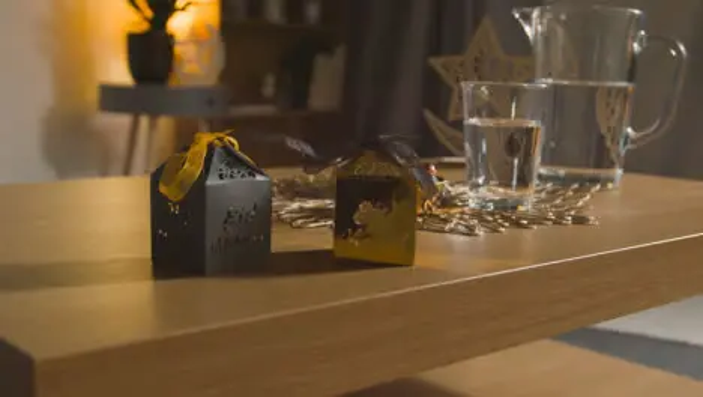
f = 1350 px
* **camera-to-pitcher handle at column 672, row 96 distance:** 1.62m
* **the glass pitcher depth value:** 1.52m
* **greater camera distance (pixel column 174, row 169, the star ornament):** The star ornament
* **closest between pixel column 600, row 20 and the yellow ribbon bow:** The yellow ribbon bow
* **pixel column 553, row 35 or the black gift box at column 212, row 214 in front:** The black gift box at column 212, row 214
* **distance from camera to pixel column 619, row 68:** 1.54m
